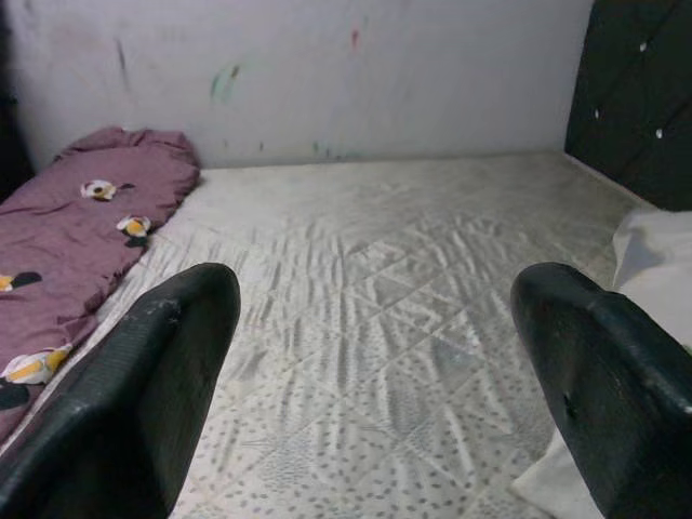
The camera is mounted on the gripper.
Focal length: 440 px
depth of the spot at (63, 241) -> Somewhere near 0.968 metres.
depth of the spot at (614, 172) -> Somewhere near 1.149 metres.
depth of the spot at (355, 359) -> Somewhere near 0.627 metres.
